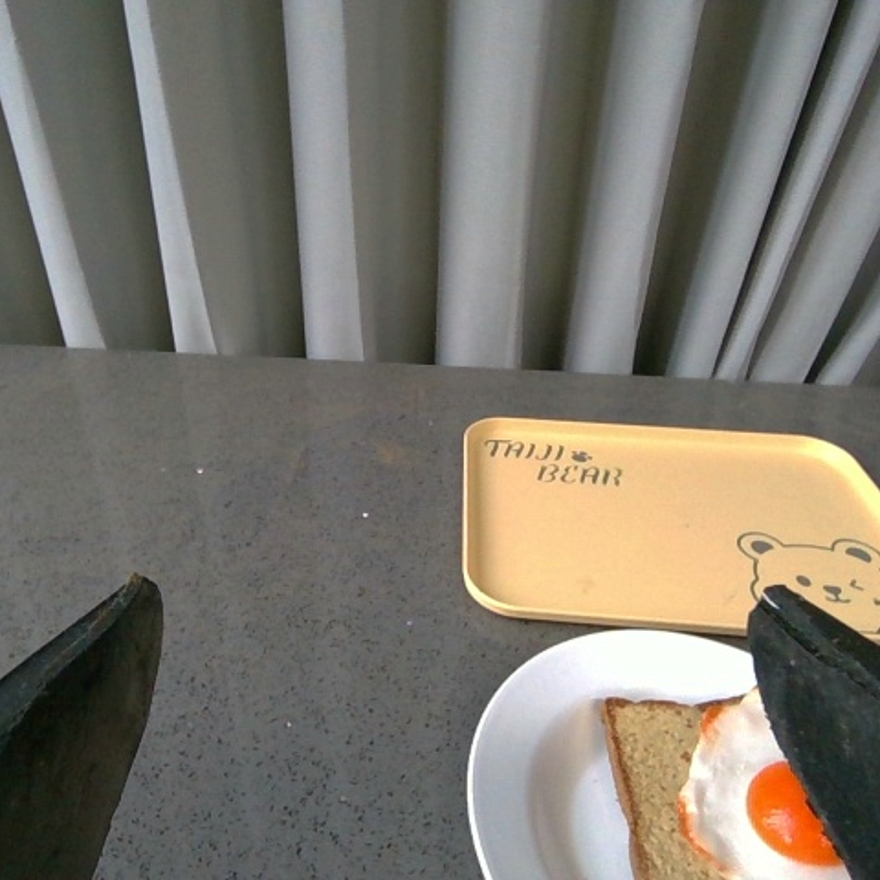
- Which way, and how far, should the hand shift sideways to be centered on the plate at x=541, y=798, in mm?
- right by 63 millimeters
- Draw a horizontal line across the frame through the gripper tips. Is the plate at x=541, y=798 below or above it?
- below
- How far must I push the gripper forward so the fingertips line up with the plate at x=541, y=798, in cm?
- 13.0 centimeters
